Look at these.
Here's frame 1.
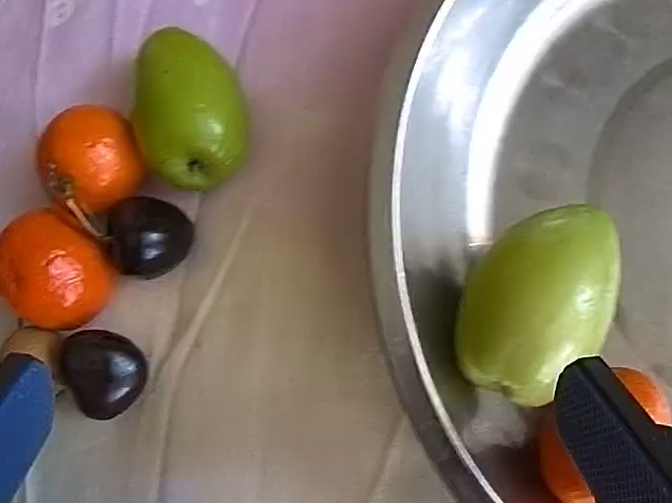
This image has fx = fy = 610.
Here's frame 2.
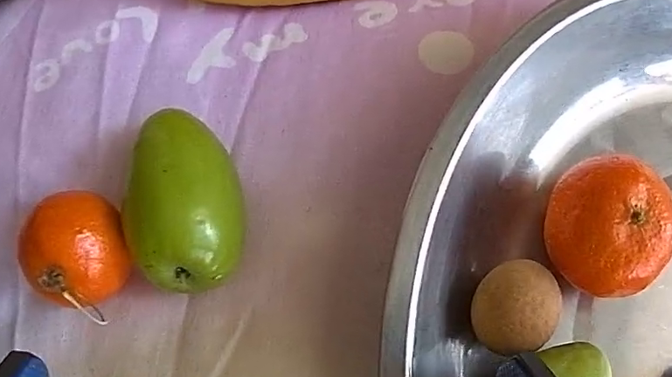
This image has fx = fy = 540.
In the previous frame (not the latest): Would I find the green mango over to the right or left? right
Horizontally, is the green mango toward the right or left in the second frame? left
